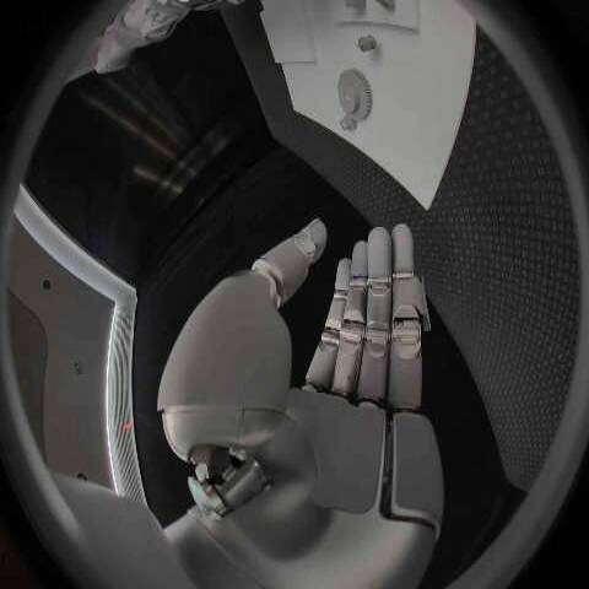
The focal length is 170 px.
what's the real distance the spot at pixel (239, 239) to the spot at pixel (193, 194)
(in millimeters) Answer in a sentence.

That's roughly 784mm.

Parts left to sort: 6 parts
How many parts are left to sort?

There are 6 parts left to sort.

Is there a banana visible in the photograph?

No, there is not.

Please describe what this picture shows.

The picture shows a wide-angle view of a grey robotic hand with its fingers extended, beside a white surface holding a few small grey objects.

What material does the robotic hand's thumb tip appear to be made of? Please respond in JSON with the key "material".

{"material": "plastic"}

